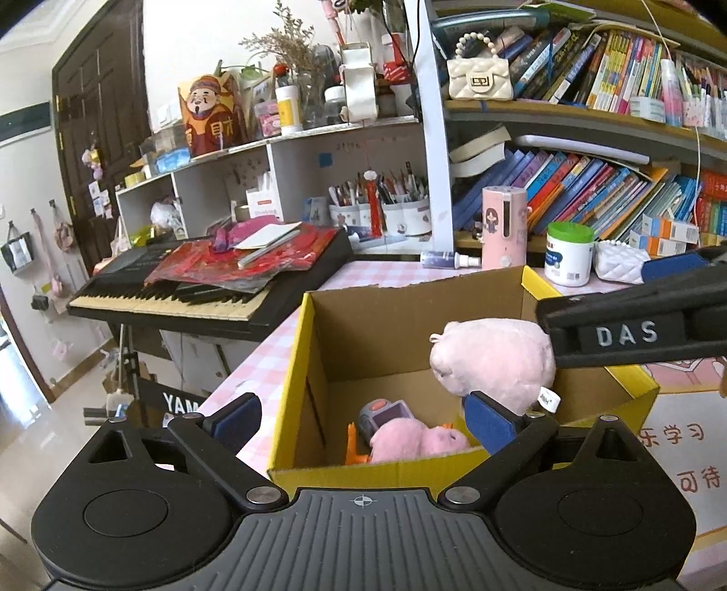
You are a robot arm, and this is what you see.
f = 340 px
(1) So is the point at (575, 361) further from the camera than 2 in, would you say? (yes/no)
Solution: yes
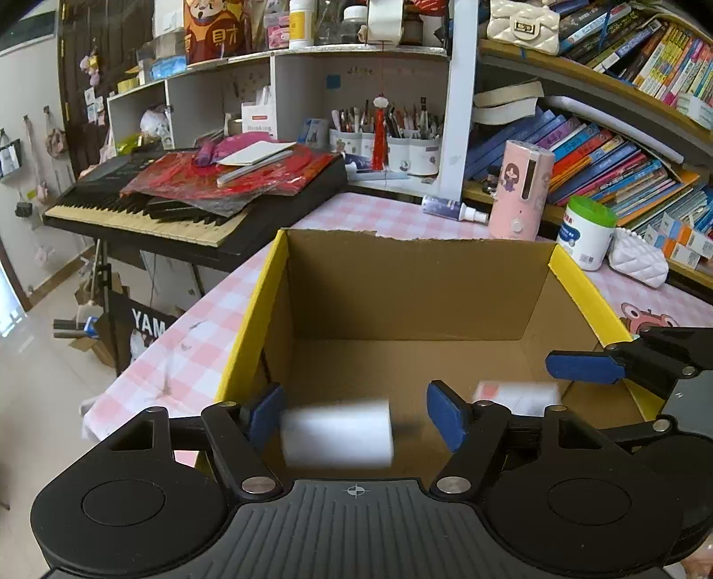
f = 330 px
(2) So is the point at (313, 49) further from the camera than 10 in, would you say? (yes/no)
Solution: yes
